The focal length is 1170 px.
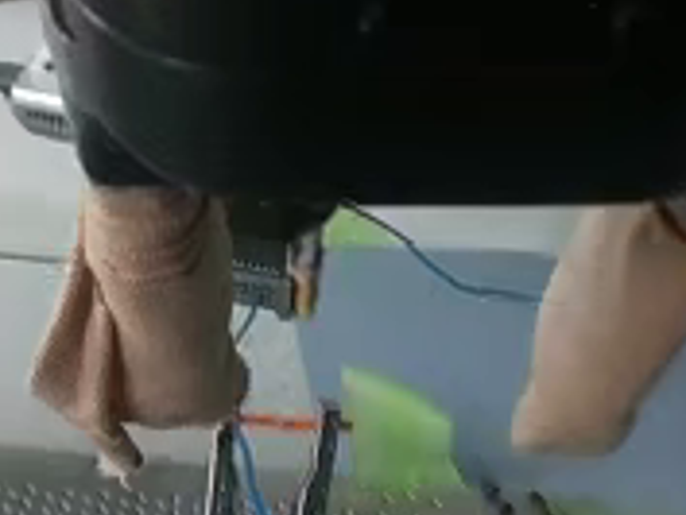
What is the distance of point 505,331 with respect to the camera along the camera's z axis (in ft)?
3.483

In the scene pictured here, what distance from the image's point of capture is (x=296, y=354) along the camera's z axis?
0.962 m

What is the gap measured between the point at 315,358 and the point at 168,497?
1.031 ft

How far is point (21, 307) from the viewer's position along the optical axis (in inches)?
44.72

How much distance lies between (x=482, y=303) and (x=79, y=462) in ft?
1.707

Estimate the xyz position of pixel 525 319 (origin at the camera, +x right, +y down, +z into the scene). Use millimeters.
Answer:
(169, 58, 1095)

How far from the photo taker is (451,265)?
1.228 meters

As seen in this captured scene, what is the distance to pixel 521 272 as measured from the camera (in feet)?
4.072

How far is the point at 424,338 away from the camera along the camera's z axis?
3.362 feet

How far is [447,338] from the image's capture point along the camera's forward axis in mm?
1030

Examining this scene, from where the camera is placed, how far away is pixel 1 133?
1.338 metres

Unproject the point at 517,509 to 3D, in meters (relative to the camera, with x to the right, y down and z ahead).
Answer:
(0.108, 0.155, 0.721)

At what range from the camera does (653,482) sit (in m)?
0.831

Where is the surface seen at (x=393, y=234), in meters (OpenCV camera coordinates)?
(0.056, -0.026, 1.315)
